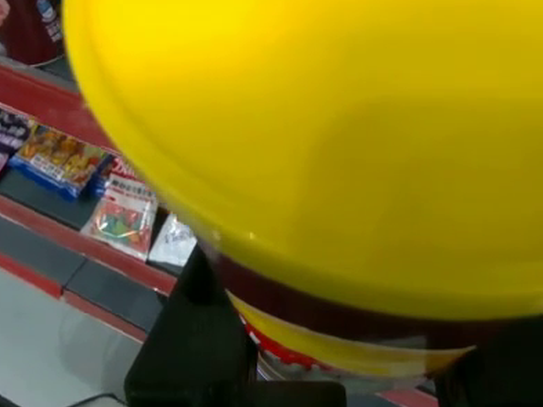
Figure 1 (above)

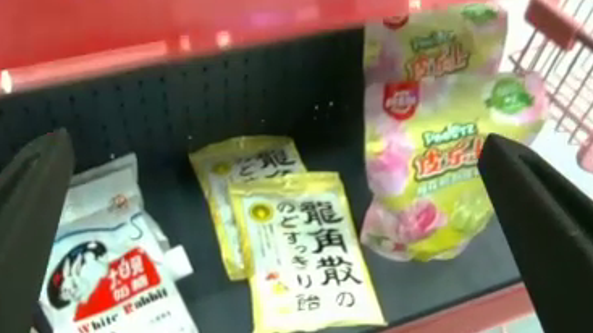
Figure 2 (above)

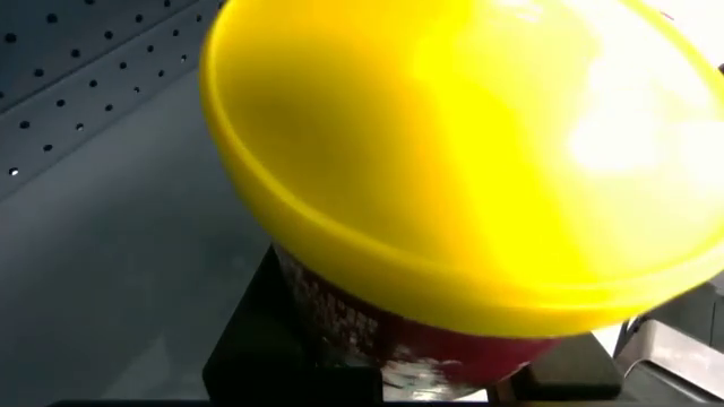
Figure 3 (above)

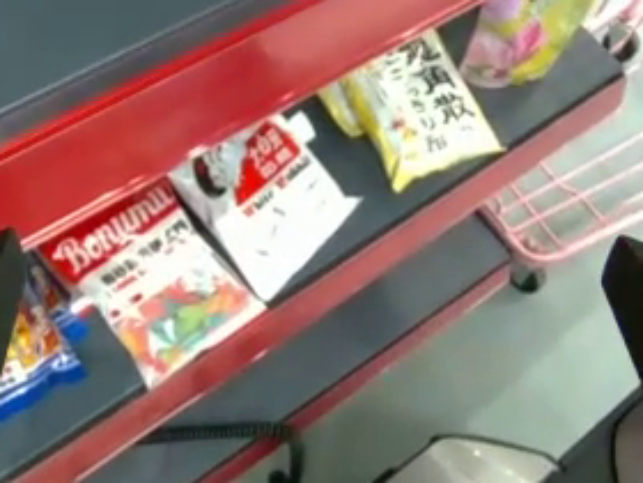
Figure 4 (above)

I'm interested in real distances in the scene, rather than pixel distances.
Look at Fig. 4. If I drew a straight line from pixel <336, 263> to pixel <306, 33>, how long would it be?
Roughly 0.43 metres
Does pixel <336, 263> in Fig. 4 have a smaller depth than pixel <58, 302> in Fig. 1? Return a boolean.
True
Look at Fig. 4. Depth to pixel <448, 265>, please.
Roughly 1.19 metres
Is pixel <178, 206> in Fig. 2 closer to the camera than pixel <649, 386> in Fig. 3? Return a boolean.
False
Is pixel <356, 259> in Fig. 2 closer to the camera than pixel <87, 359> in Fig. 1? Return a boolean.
True
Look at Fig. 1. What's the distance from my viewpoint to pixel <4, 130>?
Roughly 0.89 metres
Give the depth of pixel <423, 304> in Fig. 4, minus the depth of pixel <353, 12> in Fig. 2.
0.97 metres
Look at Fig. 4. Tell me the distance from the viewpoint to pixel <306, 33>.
Roughly 0.29 metres
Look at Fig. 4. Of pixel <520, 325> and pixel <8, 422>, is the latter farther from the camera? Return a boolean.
False
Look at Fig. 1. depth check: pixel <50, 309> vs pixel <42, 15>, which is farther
Pixel <50, 309>
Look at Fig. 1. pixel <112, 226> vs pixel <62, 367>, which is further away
Pixel <62, 367>
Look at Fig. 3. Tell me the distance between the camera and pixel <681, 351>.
Roughly 0.38 metres
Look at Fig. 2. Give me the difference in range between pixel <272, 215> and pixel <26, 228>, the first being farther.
Roughly 0.48 metres
